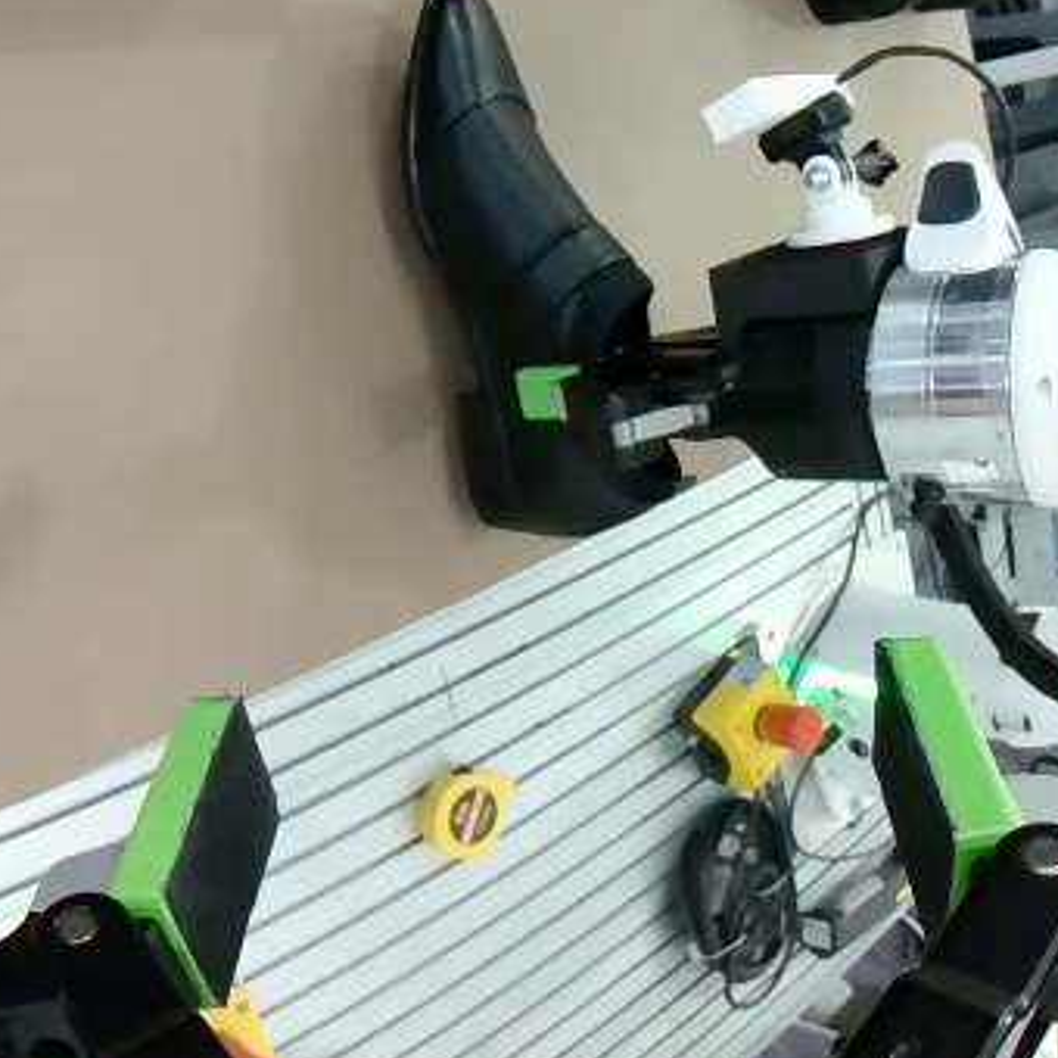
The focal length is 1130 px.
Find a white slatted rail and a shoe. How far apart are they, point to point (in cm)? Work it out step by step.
White slatted rail: pixel (530, 966), depth ≈ 76.7 cm
Shoe: pixel (543, 294), depth ≈ 50.4 cm
Gap across the image ≈ 47.7 cm
Depth gap = 76.7 - 50.4 = 26.3 cm
Straight-line distance = √(gap across the image² + depth gap²) = √(47.7² + 26.3²) = 54.5 cm
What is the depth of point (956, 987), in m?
0.08
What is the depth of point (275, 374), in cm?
50.5
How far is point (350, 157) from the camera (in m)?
0.53
